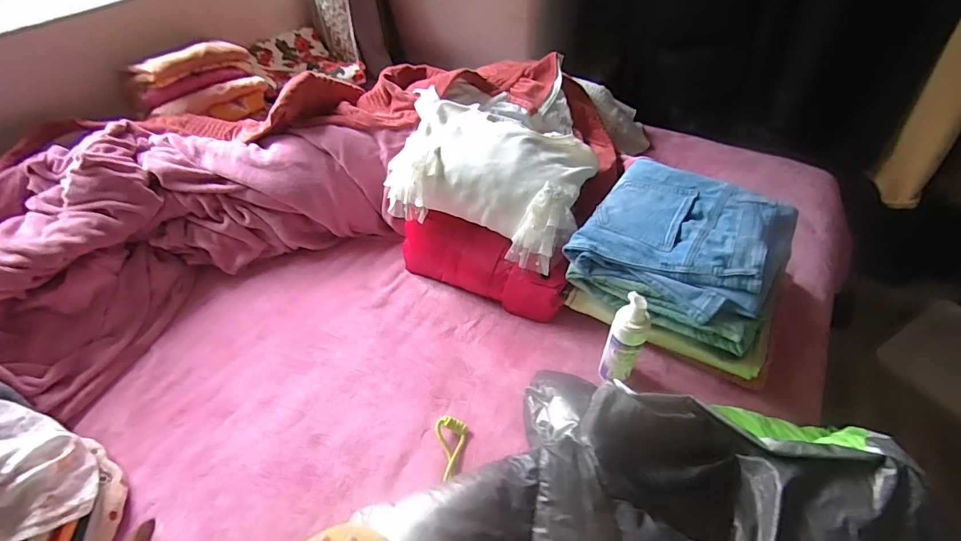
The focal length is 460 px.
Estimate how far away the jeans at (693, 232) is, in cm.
67.5
